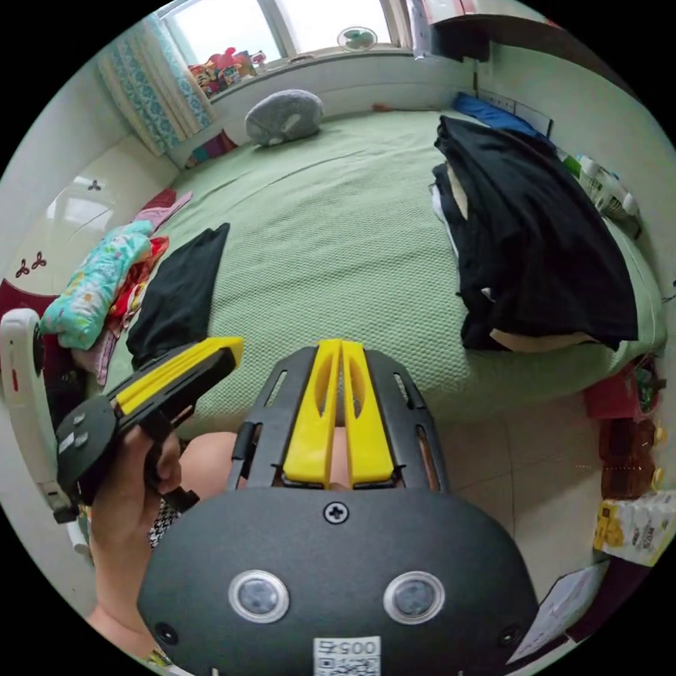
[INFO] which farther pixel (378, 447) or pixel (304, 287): pixel (304, 287)
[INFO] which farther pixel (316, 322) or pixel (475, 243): pixel (316, 322)
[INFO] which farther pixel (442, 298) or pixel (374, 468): pixel (442, 298)
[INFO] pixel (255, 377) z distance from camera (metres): 0.31
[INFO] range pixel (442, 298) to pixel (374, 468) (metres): 0.29
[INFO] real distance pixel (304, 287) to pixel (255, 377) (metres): 0.17
